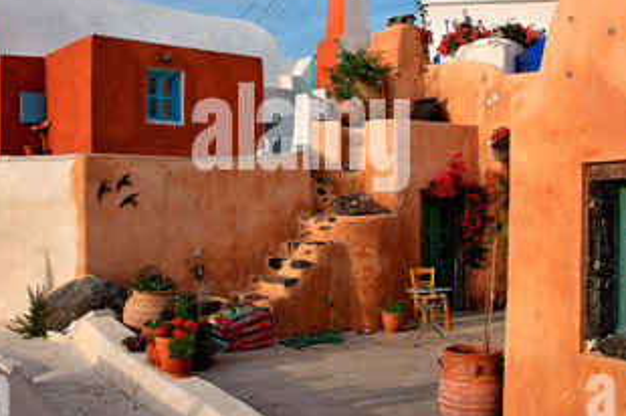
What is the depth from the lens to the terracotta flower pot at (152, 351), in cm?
743.4
